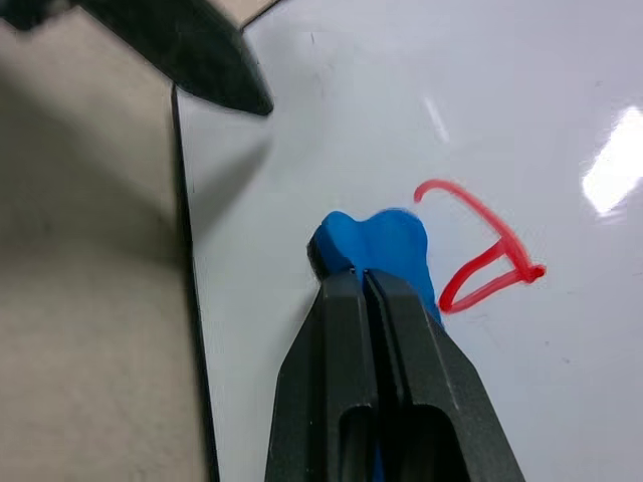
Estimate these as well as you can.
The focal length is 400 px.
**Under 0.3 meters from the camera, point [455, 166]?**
Yes

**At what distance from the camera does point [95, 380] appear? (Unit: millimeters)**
129 millimeters

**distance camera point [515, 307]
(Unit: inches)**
4.0 inches

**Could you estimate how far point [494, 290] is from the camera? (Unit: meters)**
0.106 meters

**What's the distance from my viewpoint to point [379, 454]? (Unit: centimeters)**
6.5 centimeters

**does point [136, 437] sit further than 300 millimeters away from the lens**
No

